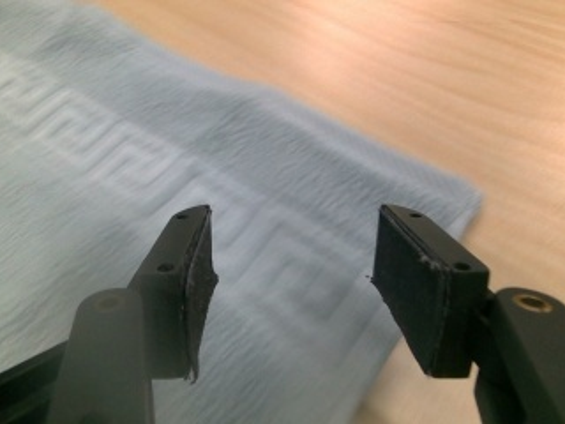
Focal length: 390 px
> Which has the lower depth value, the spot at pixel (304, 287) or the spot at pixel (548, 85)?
It's the spot at pixel (304, 287).
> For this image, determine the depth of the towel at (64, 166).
Somewhere near 6.9 inches.
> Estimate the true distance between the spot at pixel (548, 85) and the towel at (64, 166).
Straight line: 9.3 inches.
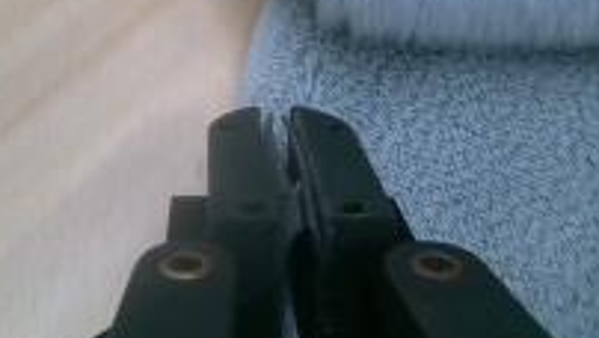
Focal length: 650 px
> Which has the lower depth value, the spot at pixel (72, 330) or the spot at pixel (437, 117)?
It's the spot at pixel (72, 330).
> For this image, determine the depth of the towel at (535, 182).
Somewhere near 5.3 inches.
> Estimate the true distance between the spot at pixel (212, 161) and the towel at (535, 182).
Straight line: 2.9 inches.
